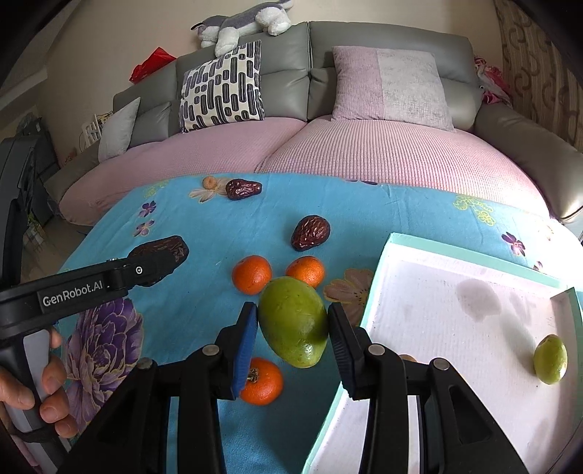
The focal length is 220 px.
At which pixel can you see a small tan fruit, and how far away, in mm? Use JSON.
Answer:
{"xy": [209, 182], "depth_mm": 366}

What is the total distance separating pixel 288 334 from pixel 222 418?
102 millimetres

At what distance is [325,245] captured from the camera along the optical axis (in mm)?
243

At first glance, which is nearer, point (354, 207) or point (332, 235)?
point (332, 235)

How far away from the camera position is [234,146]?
543 mm

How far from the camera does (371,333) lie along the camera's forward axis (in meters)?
0.16

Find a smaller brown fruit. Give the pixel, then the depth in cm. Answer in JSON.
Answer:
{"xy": [311, 232], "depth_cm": 23.0}

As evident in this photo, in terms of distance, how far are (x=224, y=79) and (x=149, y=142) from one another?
680mm

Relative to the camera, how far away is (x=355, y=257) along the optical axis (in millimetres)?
226

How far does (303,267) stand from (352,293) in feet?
0.17

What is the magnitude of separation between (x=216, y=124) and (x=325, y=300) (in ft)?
2.70

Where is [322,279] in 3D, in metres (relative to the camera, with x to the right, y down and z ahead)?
(0.031, 0.028, 0.213)

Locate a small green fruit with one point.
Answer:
(550, 358)

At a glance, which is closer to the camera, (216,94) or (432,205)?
(432,205)

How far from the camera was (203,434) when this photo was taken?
0.131ft

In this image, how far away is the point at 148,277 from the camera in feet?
0.44

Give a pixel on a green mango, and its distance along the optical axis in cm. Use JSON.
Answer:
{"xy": [293, 322], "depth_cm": 10.5}

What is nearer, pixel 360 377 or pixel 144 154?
pixel 360 377

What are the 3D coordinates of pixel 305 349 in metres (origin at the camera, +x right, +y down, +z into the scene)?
(0.007, 0.049, 0.103)

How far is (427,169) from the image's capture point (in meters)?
0.34

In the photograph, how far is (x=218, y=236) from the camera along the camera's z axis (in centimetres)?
27.6
